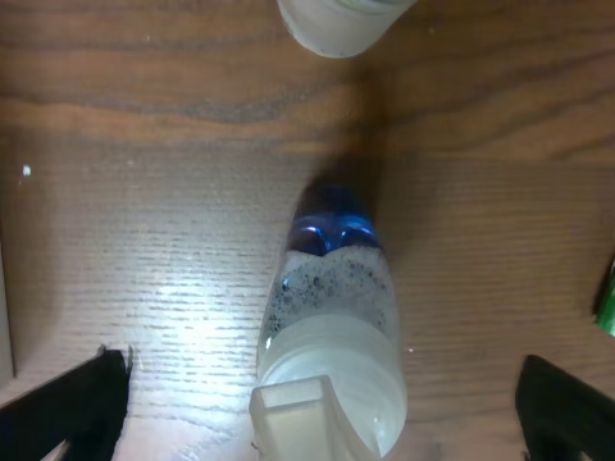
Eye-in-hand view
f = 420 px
Find the depth of the point at [13, 414]. Answer in cm.
6.4
How far is the point at [90, 214] away from the point at [426, 322], in cm?
19.7
So how far away from us is the point at [401, 287] in this picture, in cm?
23.4
Report the depth value at the point at [426, 322]. Answer in cm.
24.0
